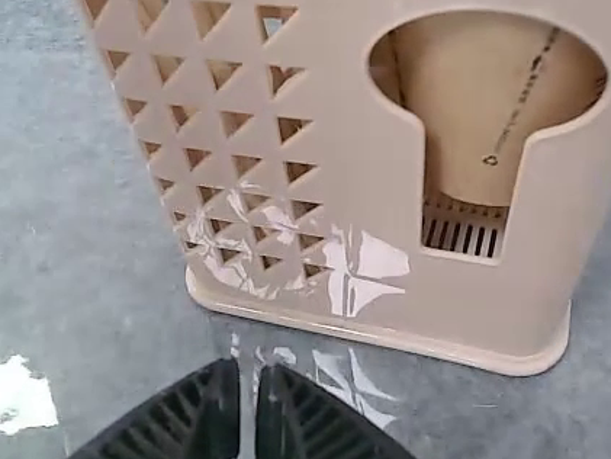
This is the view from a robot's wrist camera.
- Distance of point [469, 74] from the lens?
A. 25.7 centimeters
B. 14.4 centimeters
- B. 14.4 centimeters
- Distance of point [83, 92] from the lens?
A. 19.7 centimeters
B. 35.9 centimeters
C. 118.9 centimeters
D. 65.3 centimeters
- B. 35.9 centimeters
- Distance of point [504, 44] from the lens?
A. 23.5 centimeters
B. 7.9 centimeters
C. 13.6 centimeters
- C. 13.6 centimeters
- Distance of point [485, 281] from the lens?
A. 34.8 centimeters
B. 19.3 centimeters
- B. 19.3 centimeters
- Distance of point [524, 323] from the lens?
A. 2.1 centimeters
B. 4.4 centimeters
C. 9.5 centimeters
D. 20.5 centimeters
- D. 20.5 centimeters
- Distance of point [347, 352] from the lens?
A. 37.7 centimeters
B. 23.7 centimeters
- B. 23.7 centimeters
